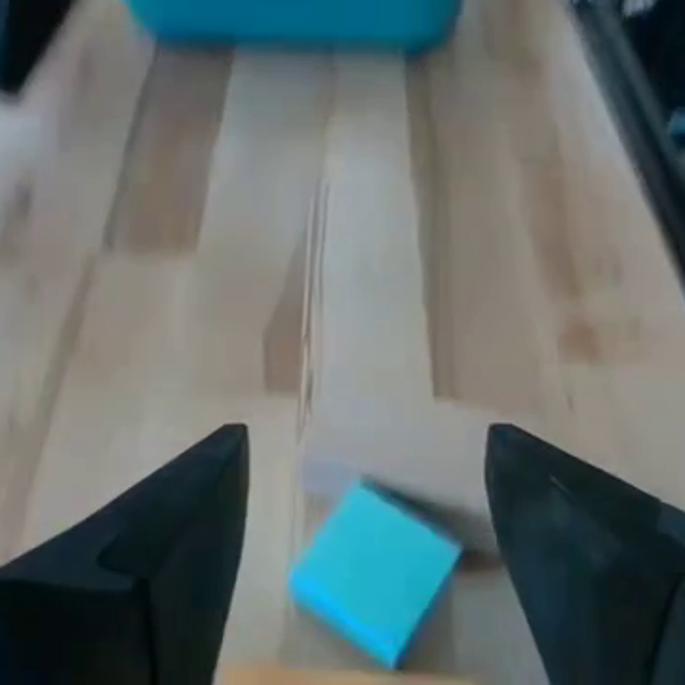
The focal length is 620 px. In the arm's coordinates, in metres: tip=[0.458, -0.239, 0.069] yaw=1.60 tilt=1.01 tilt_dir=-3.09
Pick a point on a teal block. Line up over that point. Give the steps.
Teal block: at (370, 560)
Spot straight below the gripper: (369, 544)
Offset right in the image ~ 0.000 m
Offset up in the image ~ -0.004 m
Image right, in the arm's axes = (cos(yaw), sin(yaw)) = (cos(1.60), sin(1.60)) = (-0.029, 1.000)
Image up, in the arm's axes = (-sin(yaw), cos(yaw)) = (-1.000, -0.029)
Move = offset right * image right + offset up * image up = 0.000 * (-0.029, 1.000) + (-0.004) * (-1.000, -0.029) = (0.004, 0.000) m
New position = tip + move = (0.458, -0.239) + (0.004, 0.000) = (0.462, -0.239) m
Distance to move = sqrt(0.004**2 + 0.000**2) = 0.004 m
Lined up before the move (within 0.02 m)? 0.004 < 0.02, so yes
